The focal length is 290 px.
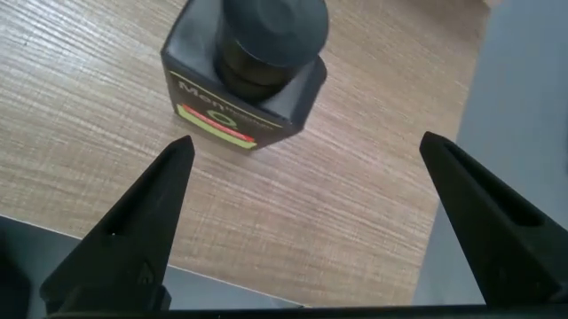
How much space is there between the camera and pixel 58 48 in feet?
0.59

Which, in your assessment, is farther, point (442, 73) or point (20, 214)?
point (442, 73)

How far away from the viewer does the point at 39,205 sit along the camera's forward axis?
174mm

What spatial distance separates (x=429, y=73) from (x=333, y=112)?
0.11 metres

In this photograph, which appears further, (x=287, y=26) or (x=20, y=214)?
(x=20, y=214)

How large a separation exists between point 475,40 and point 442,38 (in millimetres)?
40

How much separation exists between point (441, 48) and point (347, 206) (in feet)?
0.59

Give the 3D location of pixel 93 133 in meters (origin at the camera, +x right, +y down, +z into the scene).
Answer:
(-0.122, -0.015, 0.185)

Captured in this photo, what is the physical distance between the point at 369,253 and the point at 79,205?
21.7 cm

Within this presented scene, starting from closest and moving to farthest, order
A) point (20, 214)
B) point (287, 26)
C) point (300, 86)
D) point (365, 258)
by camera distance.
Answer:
point (287, 26) → point (300, 86) → point (20, 214) → point (365, 258)

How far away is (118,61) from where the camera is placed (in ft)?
0.62

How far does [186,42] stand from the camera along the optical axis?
106mm

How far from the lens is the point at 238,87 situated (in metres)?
0.11

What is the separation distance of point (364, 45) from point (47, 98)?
235 millimetres

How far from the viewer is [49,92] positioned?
17.8 centimetres

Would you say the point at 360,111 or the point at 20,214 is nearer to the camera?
the point at 20,214

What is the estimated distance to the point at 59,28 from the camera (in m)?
0.18

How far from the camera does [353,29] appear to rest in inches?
9.73

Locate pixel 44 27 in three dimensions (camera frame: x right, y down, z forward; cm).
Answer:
(-14.8, -8.0, 17.8)

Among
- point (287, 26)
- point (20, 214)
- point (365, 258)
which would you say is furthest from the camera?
point (365, 258)

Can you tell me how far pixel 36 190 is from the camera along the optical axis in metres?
0.17

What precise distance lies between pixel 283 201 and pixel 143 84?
12.9 centimetres

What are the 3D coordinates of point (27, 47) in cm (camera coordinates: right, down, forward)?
(-15.5, -6.6, 17.5)
